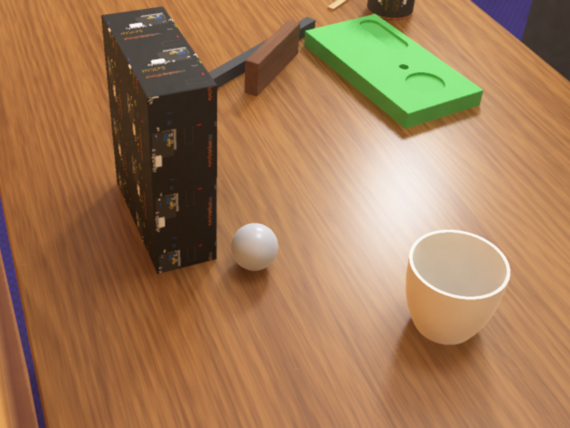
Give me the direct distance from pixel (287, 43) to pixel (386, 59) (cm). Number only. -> 13
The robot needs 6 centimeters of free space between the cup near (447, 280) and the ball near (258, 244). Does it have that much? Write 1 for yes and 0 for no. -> 1
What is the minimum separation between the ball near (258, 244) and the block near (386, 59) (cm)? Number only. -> 27
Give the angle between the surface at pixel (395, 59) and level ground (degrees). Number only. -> 0
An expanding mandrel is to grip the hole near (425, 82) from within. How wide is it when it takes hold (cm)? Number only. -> 5
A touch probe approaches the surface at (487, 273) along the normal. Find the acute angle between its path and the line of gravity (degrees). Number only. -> 84
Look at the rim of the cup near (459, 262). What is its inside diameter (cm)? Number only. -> 8
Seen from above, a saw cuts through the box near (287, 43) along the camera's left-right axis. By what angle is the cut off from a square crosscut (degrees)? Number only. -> 22
